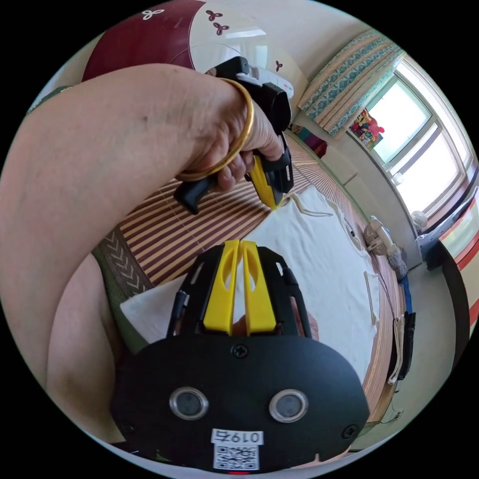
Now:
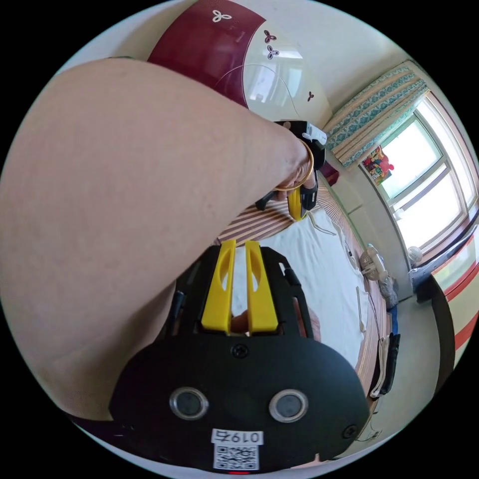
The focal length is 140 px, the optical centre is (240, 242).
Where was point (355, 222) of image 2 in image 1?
[352, 193]
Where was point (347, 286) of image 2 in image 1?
[352, 277]
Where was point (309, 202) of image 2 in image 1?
[284, 181]
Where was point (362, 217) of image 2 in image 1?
[359, 187]
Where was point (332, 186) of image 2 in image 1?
[321, 158]
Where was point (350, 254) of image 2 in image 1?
[352, 233]
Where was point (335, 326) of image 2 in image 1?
[339, 336]
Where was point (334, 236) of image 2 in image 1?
[330, 217]
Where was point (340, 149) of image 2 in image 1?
[323, 117]
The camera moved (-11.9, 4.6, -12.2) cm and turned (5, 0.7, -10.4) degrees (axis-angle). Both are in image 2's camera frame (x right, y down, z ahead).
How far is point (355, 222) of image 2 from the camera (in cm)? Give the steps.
Match in image 1: (352, 193)
Lens distortion: too large to triangulate
Depth: about 194.3 cm
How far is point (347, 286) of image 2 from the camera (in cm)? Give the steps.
Match in image 1: (352, 277)
Lens distortion: too large to triangulate
Depth: about 59.4 cm
